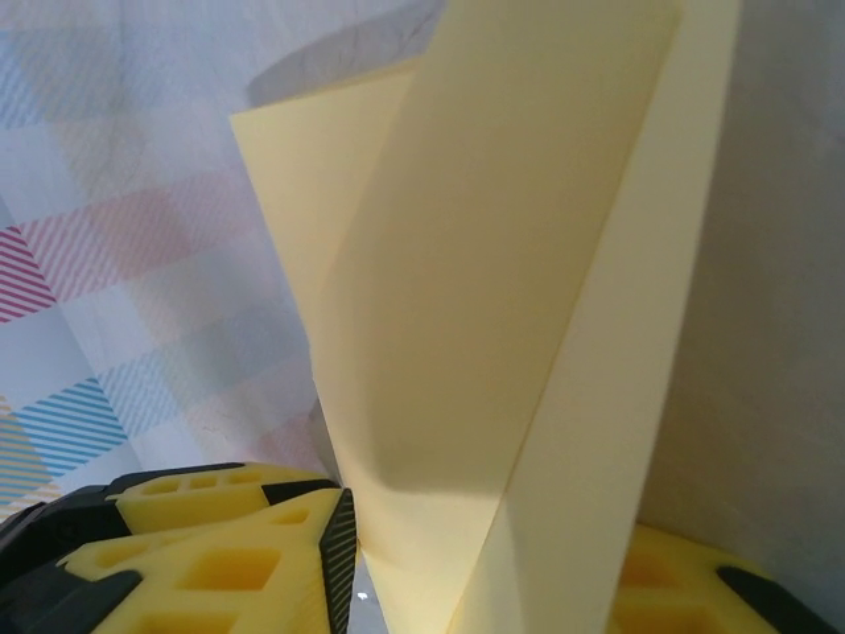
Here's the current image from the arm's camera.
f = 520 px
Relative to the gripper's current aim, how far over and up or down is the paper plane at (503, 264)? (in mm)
right by 9 millimeters and up by 50 millimeters
